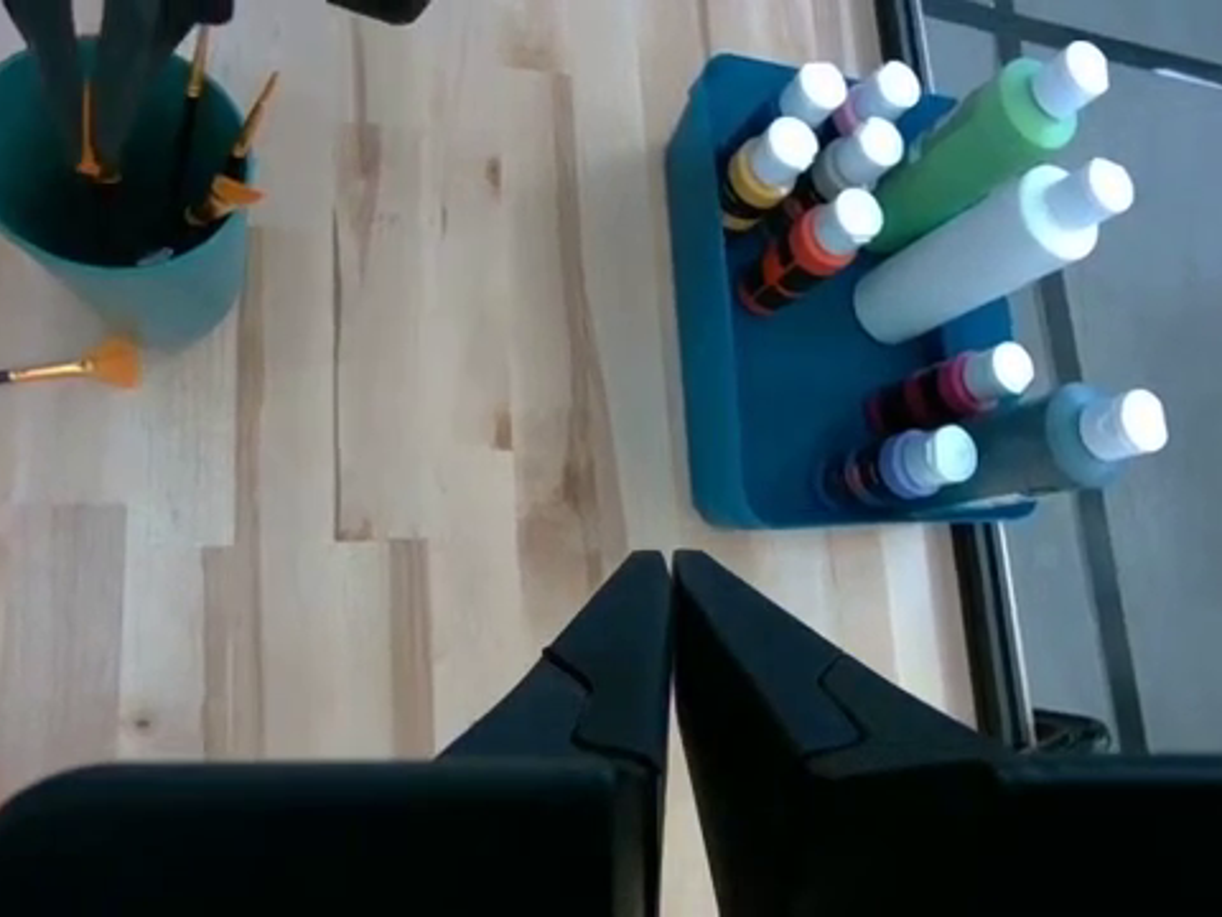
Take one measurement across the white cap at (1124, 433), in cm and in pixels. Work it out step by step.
Actual span ≈ 2.6 cm
Edge pixels: (1116, 396), (1129, 456)
Span in pixels = √((1129 - 1116)² + (456 - 396)²) = 61 px
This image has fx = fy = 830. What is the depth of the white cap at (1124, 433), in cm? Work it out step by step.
Distance from the camera = focal length × actual span / span in pixels = 830 × 2.6 / 61 = 35.4 cm
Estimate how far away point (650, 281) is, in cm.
47.2
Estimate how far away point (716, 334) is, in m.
0.413
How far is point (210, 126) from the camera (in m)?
0.302
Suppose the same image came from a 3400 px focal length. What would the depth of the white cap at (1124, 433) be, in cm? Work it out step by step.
Distance from the camera = focal length × actual span / span in pixels = 3400 × 2.6 / 61 = 144.9 cm
